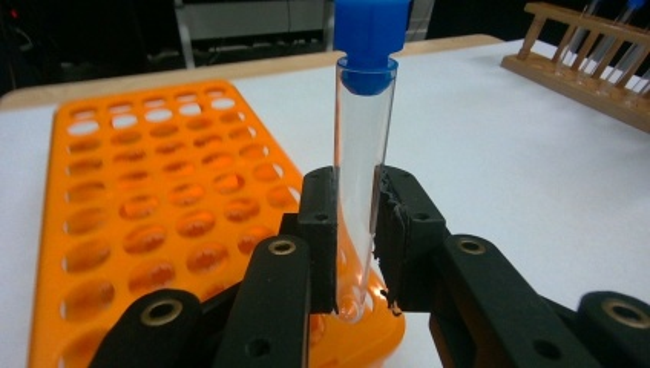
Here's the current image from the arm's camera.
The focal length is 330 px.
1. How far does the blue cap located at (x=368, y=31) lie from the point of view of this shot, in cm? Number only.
6.0
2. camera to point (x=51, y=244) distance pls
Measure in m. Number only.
0.144
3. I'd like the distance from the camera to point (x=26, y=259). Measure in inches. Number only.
7.5
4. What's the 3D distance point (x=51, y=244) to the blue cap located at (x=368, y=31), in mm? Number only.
162
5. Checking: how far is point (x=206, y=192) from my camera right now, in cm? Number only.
17.7
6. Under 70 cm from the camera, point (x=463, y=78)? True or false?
true
